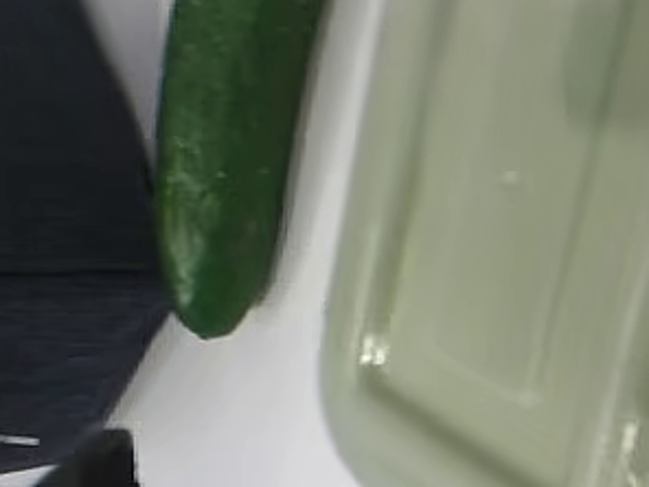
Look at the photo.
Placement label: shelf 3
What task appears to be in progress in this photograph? Possibly handling items on a surface
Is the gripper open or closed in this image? It cannot be determined from this view whether the gripper is open or closed.
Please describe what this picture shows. The picture shows a close, slightly blurred view of a white surface with a dark green, elongated vegetable resembling a cucumber, a pale green translucent object with a raised rim, and dark areas at the left.
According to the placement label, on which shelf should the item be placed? Shelf 3
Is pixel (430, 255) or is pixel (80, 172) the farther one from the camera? pixel (80, 172)
